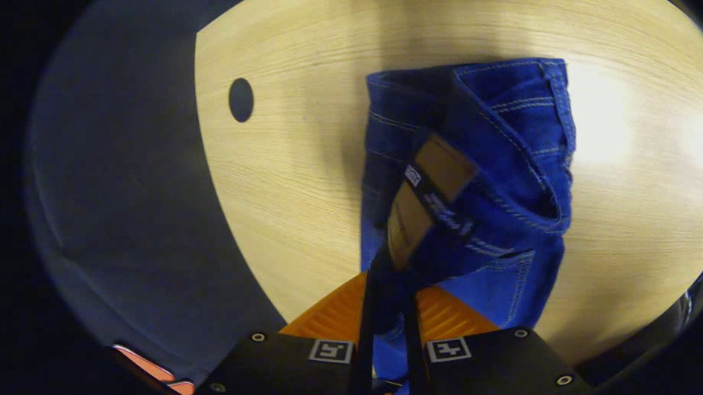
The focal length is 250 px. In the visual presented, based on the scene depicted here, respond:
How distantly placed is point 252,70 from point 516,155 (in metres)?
0.262

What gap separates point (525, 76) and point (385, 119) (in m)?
0.101

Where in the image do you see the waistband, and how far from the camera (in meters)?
(500, 146), 0.107 meters

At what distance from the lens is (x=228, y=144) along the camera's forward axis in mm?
295

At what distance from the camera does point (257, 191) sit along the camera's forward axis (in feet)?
0.995

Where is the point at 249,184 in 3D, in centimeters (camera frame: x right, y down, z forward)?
(-13.8, -1.7, 30.7)

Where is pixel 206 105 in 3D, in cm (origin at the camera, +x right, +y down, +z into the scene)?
(-22.3, -14.6, 29.0)

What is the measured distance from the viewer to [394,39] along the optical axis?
0.133 metres

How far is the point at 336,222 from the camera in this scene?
0.248m

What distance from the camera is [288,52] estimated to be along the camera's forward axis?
18.1cm

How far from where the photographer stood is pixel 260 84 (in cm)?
21.7

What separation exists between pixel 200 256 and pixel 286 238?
0.158m

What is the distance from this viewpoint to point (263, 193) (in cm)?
29.7

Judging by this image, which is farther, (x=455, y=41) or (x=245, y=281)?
(x=245, y=281)

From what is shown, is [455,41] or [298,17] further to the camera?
[298,17]

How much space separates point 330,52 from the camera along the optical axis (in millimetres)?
162

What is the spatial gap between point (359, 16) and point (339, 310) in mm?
215

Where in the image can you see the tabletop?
[286,124]

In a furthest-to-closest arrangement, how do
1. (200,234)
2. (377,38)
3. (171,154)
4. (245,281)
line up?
(245,281) > (200,234) > (171,154) > (377,38)
